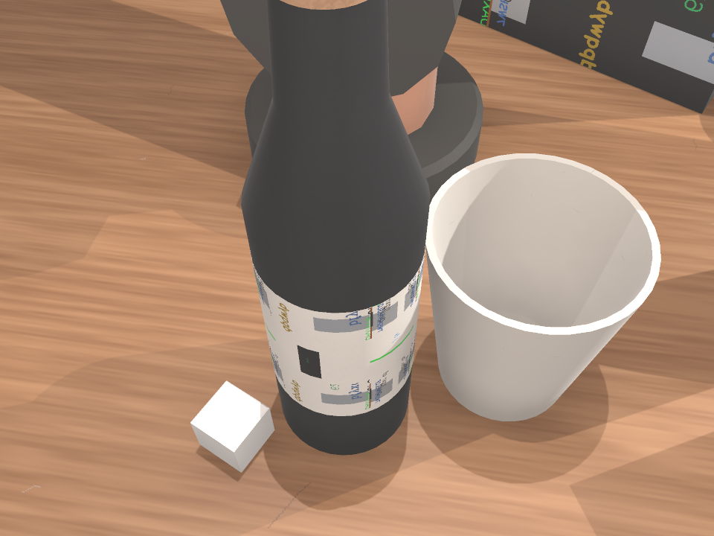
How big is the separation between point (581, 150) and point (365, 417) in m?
0.234

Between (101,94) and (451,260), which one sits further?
(101,94)

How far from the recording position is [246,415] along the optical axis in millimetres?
308

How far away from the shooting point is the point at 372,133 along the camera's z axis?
0.632 ft

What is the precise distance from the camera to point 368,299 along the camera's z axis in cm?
22.7

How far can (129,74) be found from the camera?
48.3cm

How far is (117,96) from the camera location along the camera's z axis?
47.0cm

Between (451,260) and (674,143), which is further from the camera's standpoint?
(674,143)

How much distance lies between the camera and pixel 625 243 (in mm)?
288

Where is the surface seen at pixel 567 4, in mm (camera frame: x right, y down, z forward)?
(134, -168, 461)

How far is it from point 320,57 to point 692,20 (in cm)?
33.4

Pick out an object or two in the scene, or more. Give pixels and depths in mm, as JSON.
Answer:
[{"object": "block", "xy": [233, 426], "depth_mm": 305}]

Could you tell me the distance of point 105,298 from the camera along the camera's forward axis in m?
0.374

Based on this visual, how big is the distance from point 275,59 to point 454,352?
15.8 centimetres

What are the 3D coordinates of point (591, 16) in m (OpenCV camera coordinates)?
(0.148, -0.159, 0.456)

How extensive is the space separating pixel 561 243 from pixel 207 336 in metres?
0.176

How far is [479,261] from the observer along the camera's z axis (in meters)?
0.335

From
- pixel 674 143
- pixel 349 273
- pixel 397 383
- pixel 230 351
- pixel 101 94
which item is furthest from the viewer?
pixel 101 94
